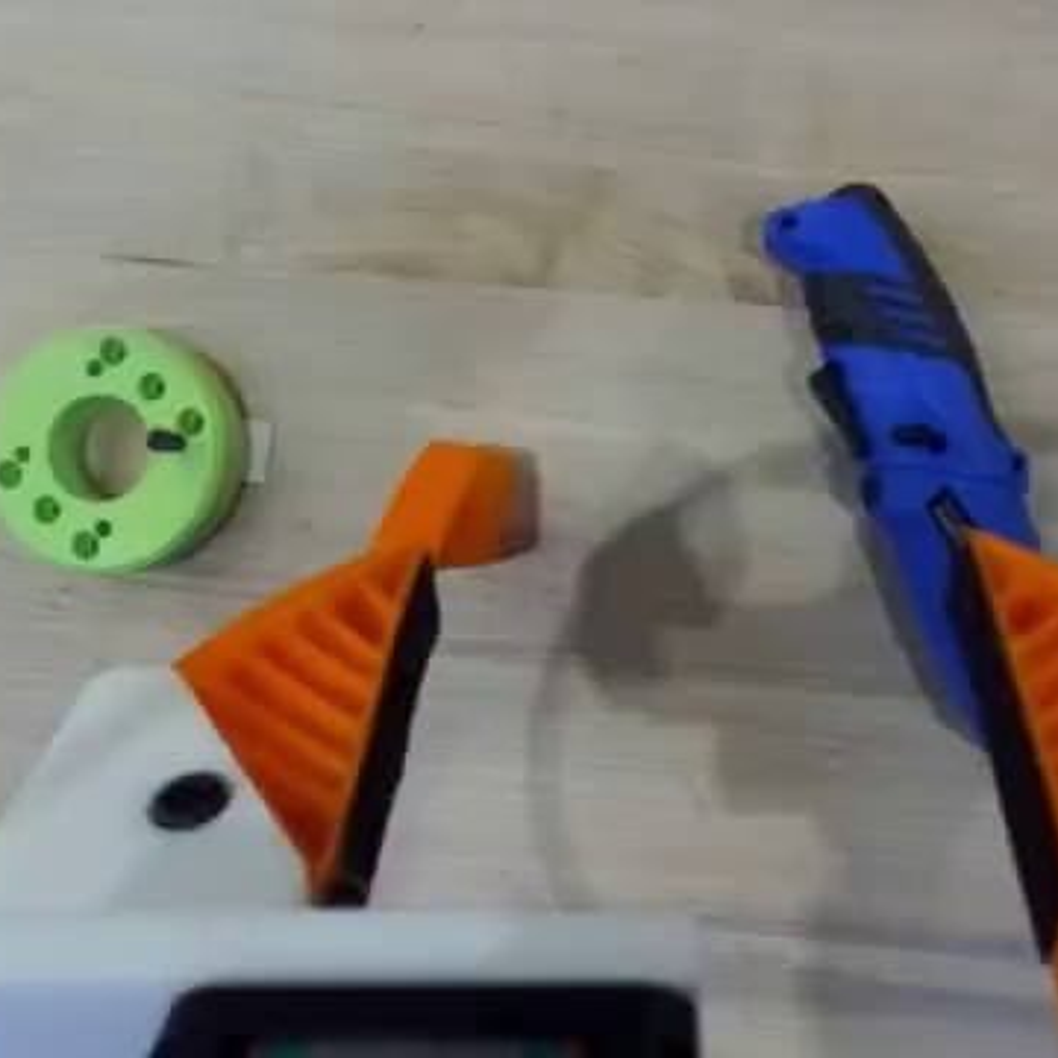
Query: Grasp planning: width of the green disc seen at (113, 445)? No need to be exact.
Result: 4 in.
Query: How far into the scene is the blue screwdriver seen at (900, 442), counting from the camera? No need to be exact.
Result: 14 in.
